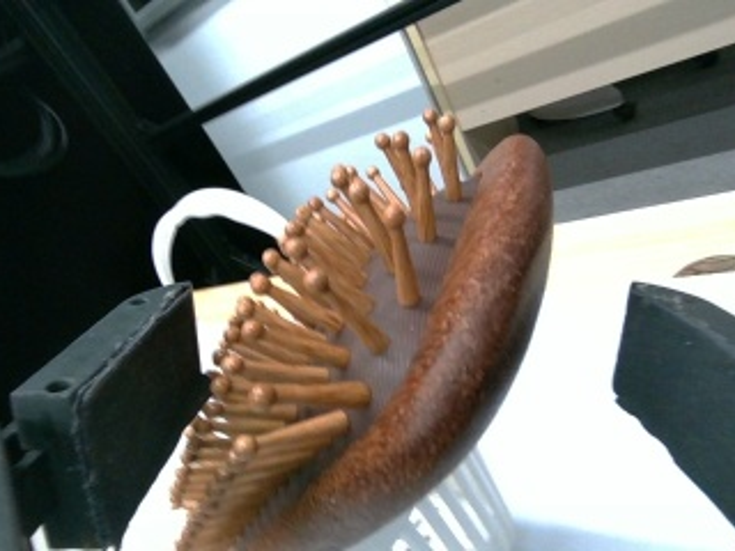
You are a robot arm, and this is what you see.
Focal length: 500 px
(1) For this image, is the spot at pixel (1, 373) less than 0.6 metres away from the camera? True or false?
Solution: false
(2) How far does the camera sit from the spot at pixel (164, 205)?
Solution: 1.44 metres
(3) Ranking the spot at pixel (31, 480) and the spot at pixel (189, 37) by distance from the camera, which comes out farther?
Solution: the spot at pixel (189, 37)
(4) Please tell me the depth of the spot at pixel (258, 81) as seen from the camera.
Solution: 1.09 metres
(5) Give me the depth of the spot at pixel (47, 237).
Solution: 1.26 metres
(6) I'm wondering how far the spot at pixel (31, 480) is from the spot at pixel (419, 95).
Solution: 1.35 metres
